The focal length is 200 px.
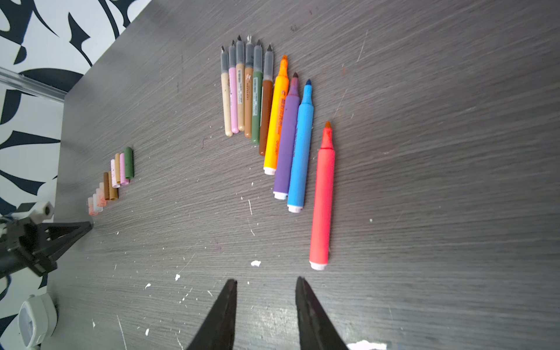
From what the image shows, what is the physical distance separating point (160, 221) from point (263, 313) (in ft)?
0.687

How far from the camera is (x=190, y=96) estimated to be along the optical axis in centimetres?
30.9

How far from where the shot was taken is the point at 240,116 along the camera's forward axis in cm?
23.6

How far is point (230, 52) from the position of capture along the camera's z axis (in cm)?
25.7

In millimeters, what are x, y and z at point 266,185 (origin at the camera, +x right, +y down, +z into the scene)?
(-3, 9, 218)

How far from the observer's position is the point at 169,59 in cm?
35.5

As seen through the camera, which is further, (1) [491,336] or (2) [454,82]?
(2) [454,82]

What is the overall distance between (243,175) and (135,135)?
0.941 feet

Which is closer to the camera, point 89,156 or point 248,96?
point 248,96

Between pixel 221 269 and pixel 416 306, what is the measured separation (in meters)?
0.189

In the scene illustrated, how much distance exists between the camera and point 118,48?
48.4cm

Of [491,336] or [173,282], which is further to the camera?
[173,282]

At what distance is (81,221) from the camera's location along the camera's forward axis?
1.561ft

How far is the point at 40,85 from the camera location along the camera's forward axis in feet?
2.126

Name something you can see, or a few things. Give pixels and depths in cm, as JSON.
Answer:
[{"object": "red pen", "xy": [322, 197], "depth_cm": 17.3}, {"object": "pens", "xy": [273, 121], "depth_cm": 20.6}]

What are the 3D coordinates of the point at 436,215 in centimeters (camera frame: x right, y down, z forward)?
(12.1, 2.6, 14.1)

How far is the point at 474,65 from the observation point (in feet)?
0.461

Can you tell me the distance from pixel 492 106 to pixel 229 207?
0.241 metres
